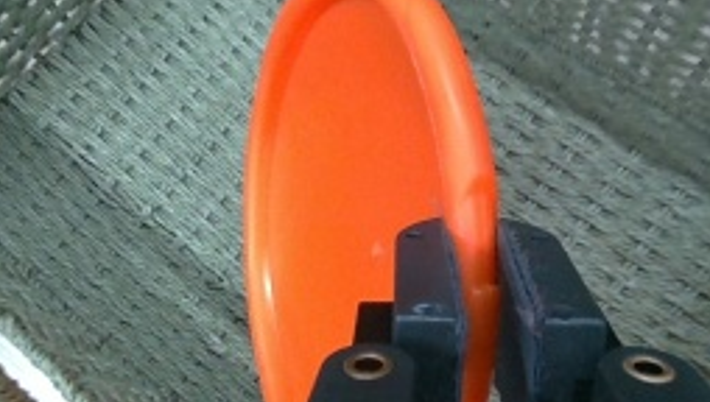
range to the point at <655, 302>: 10.0 inches.
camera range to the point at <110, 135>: 13.2 inches.
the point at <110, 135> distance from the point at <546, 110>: 8.9 inches.
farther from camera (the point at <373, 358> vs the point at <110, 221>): The point at <110, 221>.
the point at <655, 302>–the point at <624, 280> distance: 0.6 inches.
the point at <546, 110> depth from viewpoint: 11.5 inches.
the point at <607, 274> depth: 10.3 inches.
